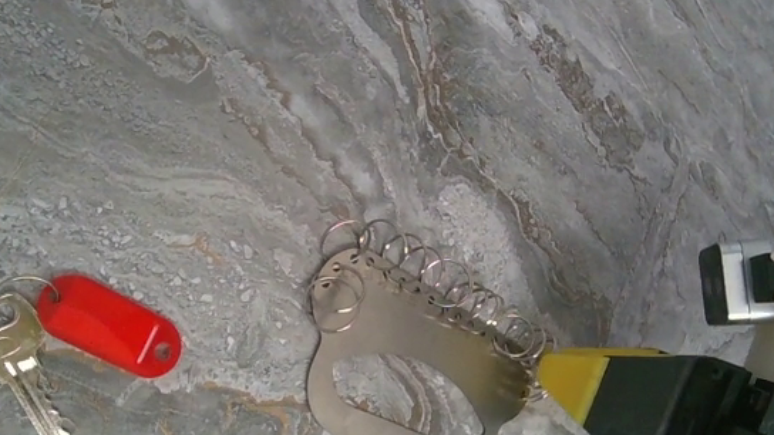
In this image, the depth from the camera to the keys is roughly 17 centimeters.
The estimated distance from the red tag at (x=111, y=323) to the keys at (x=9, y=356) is 3 centimeters.
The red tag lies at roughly 18 centimeters from the camera.
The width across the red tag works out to 2 centimeters.
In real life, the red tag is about 5 centimeters long.
